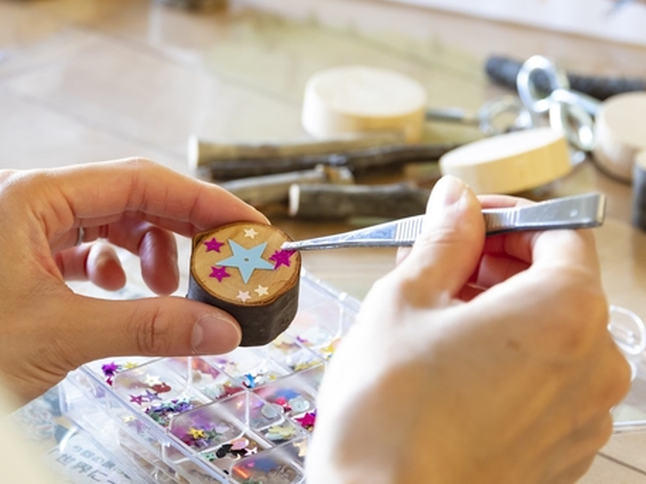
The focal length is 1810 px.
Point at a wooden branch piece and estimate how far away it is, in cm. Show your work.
Location: (345, 157)
Endpoints: (198, 169), (455, 146)
Size in the image = √((455 - 198)² + (169 - 146)²) = 258 px
True size ≈ 10.1 cm
Depth = focal length × true size / size in the image = 1810 × 10.1 / 258 = 70.9 cm
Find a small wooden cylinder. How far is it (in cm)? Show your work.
Location: (363, 104)
Endpoints: (303, 102), (426, 105)
Size in the image = √((426 - 303)² + (105 - 102)²) = 123 px
True size ≈ 5.0 cm
Depth = focal length × true size / size in the image = 1810 × 5.0 / 123 = 73.6 cm
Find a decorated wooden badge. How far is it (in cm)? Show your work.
Location: (248, 278)
Endpoints: (211, 229), (286, 329)
Size in the image = √((286 - 211)² + (329 - 229)²) = 125 px
True size ≈ 3.7 cm
Depth = focal length × true size / size in the image = 1810 × 3.7 / 125 = 53.6 cm
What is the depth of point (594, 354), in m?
0.488
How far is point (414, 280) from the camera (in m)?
0.489
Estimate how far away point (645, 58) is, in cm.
83.1
